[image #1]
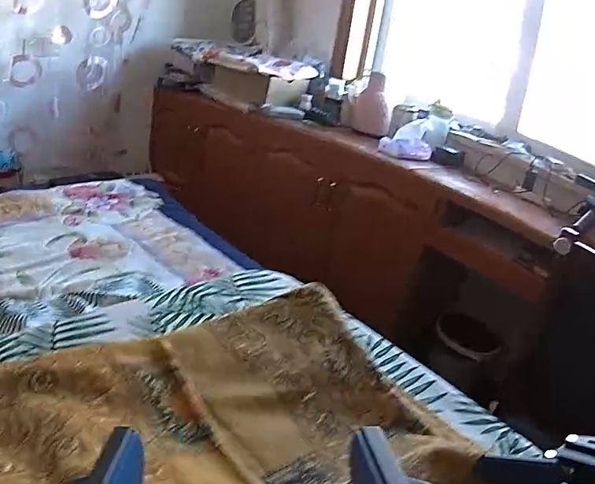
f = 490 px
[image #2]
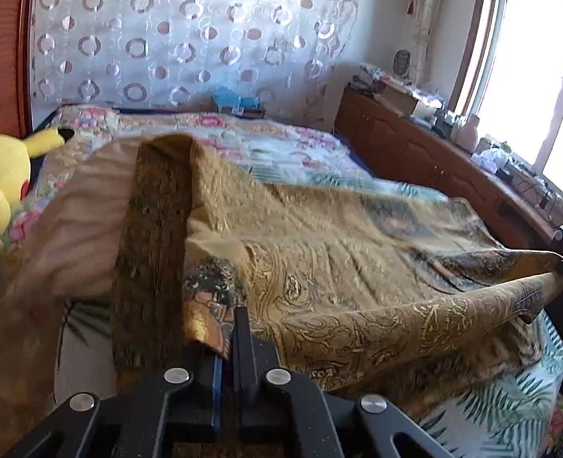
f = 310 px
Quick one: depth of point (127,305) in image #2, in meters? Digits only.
0.17
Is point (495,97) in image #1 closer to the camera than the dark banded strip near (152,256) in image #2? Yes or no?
no
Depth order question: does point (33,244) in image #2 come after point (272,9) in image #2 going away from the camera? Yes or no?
no
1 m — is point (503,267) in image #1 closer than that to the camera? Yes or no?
no
